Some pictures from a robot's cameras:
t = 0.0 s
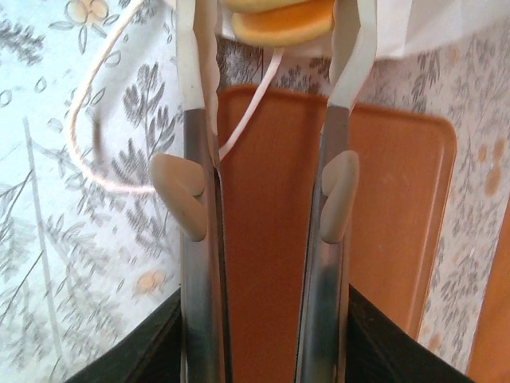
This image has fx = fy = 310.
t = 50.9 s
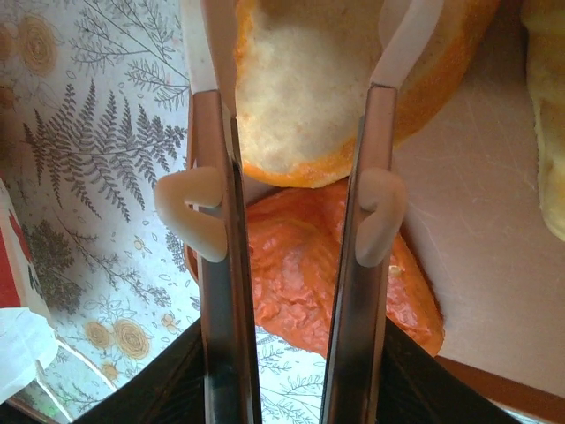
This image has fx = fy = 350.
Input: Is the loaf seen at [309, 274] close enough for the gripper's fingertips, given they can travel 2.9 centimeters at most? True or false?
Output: False.
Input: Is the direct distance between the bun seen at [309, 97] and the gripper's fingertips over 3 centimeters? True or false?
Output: True.
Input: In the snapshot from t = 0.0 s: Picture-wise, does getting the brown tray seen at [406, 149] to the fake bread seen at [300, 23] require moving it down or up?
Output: Up.
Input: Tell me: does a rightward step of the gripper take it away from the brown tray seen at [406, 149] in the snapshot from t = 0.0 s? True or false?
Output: False.
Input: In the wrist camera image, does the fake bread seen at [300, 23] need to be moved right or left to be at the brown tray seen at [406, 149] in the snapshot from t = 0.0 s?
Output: Right.
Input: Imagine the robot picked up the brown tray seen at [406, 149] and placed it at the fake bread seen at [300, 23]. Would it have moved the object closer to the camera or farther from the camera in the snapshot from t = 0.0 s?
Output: Closer.
